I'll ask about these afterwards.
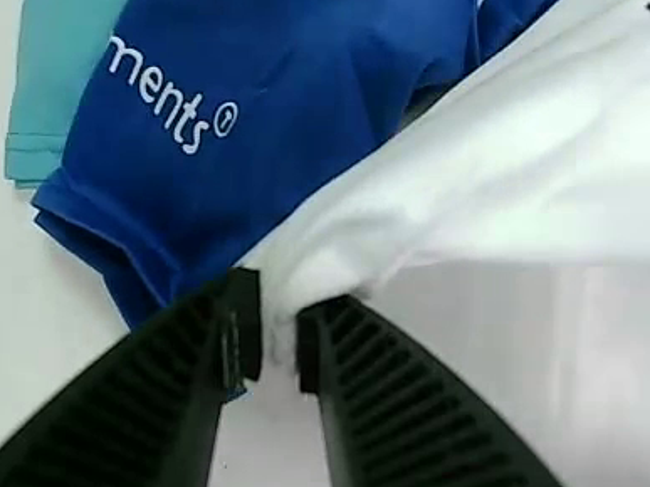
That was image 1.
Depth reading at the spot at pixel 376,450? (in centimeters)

9.4 cm.

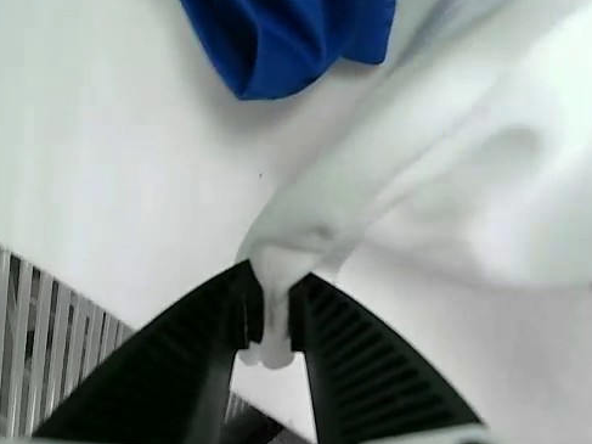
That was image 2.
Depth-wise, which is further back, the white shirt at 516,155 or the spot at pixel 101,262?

The spot at pixel 101,262.

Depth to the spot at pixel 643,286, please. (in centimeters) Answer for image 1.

22.9 cm.

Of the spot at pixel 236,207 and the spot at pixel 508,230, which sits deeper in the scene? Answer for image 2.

The spot at pixel 236,207.

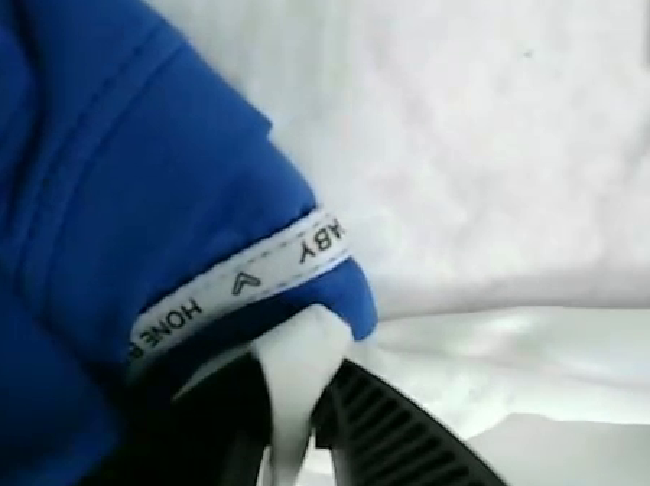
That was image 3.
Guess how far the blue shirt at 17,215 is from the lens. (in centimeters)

9.8 cm.

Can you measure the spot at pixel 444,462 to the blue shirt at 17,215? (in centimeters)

7.4 cm.

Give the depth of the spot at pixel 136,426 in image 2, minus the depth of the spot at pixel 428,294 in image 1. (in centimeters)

-17.5 cm.

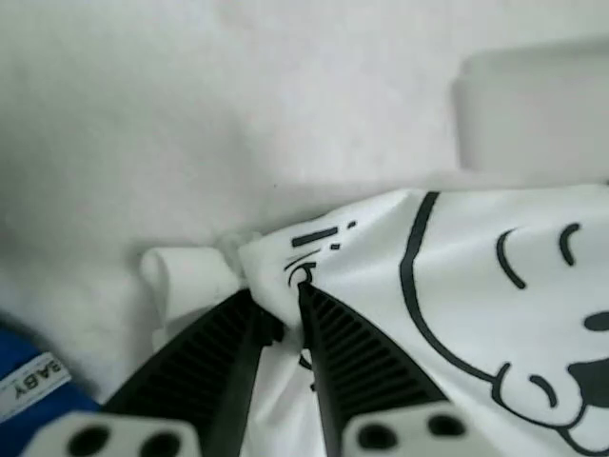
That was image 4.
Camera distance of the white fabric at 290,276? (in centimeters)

13.5 cm.

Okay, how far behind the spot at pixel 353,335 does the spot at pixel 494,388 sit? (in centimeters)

4.6 cm.

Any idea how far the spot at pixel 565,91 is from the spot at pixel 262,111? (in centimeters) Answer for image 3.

5.3 cm.

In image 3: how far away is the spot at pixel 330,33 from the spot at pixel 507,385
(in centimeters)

8.2 cm.

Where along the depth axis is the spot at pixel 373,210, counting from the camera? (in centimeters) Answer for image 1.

15.0 cm.

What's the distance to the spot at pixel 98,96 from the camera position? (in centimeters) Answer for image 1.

28.9 cm.

